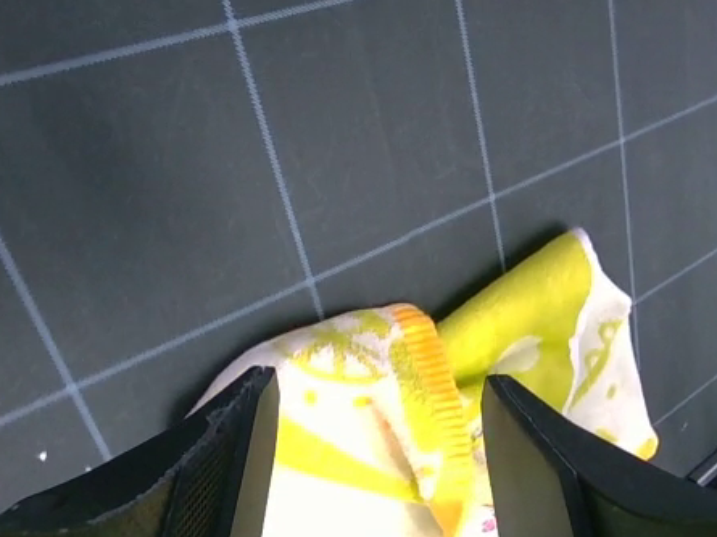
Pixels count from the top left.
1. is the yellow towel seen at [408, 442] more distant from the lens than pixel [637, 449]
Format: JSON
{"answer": false}
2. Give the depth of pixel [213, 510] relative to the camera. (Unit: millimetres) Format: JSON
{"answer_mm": 94}
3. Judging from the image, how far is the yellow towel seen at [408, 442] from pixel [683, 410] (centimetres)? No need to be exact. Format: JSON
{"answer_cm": 29}
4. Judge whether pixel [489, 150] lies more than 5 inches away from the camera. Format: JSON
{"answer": true}
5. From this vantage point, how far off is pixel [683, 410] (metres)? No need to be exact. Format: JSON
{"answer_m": 0.47}
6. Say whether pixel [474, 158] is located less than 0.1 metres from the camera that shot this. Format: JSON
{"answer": false}
